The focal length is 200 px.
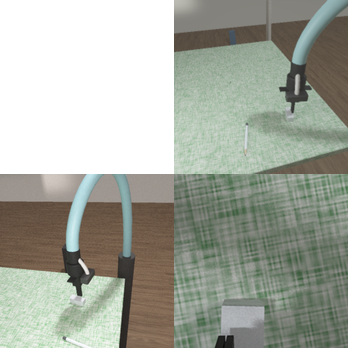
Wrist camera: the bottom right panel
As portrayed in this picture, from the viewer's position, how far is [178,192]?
0.13 metres

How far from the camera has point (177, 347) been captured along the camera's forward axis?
126 millimetres

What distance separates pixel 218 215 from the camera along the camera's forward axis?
0.13m

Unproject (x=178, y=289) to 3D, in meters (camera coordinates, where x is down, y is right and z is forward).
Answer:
(0.019, -0.055, 0.127)

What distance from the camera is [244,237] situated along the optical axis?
13.4 cm

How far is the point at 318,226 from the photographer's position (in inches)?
5.49

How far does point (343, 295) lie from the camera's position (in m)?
0.14

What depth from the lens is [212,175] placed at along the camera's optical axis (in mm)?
132

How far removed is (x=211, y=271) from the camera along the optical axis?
0.428 feet

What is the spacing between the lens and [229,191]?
0.13 meters
